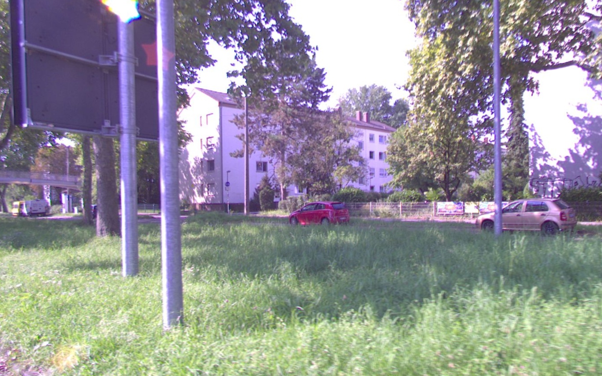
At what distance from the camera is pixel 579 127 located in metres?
25.8

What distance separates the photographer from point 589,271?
15.3 ft

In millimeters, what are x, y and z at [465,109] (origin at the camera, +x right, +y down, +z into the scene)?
(10100, -4698, 26536)

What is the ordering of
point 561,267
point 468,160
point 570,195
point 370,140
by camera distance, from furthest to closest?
point 370,140
point 468,160
point 570,195
point 561,267

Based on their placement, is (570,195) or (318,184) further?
(318,184)

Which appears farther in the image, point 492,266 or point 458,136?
point 458,136

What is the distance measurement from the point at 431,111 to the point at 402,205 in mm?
7050

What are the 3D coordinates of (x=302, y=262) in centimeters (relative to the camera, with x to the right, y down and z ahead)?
(3, 113, 690)

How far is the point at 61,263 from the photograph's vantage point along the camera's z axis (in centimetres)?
862

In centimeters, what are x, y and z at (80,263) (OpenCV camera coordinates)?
(-406, 138, 865)

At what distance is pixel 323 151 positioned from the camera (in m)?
41.6

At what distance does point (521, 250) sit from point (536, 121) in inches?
971

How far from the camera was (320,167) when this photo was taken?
4120cm

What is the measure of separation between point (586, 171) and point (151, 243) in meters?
25.2

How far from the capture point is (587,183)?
25.4 meters

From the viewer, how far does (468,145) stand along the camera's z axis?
2576 centimetres

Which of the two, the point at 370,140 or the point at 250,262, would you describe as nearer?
the point at 250,262

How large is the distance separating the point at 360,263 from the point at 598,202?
66.4 ft

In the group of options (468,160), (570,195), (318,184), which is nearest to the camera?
(570,195)

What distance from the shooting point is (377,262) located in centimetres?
625

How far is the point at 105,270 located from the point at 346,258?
428 centimetres

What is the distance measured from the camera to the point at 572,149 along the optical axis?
2612 cm

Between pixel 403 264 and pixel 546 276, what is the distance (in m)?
1.77
